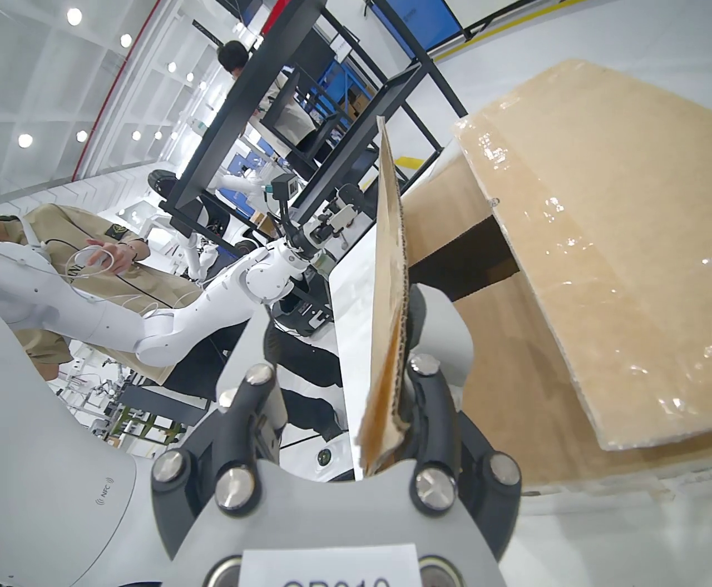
The camera is separated from pixel column 631, row 500 by 17.2 cm.
From the viewpoint of this photo, pixel column 540, row 30 is 167.8 cm away.
Pixel column 558, row 553 lies at roughly 18.8 cm from the camera.
The vector from pixel column 540, row 30 to pixel column 571, row 25 has a length of 27.7 cm.
In this image, the depth of pixel column 189, row 179 is roughly 76.7 cm.
